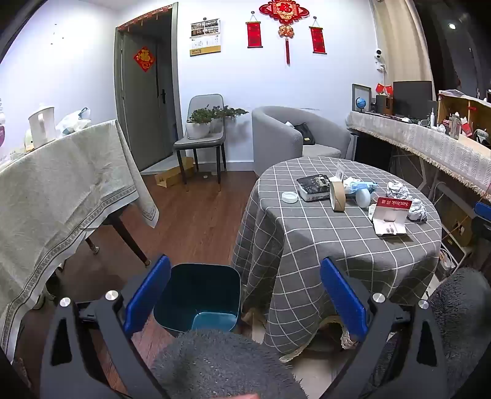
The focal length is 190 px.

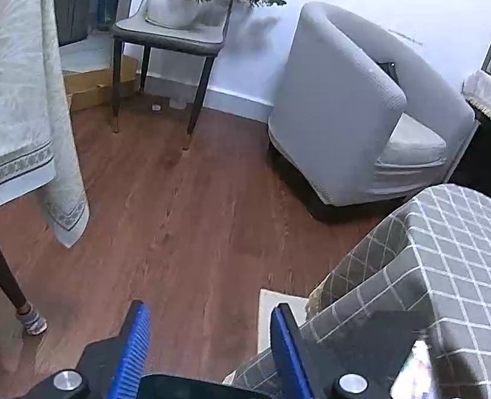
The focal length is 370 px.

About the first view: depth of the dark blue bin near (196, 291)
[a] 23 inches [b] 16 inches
a
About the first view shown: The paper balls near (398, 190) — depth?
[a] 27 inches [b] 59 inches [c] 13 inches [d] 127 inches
c
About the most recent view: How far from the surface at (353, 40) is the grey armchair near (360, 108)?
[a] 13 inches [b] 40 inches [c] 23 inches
c
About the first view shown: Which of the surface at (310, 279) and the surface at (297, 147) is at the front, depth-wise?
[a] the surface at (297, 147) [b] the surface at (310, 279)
b
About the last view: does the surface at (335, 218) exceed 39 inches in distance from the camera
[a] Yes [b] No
a
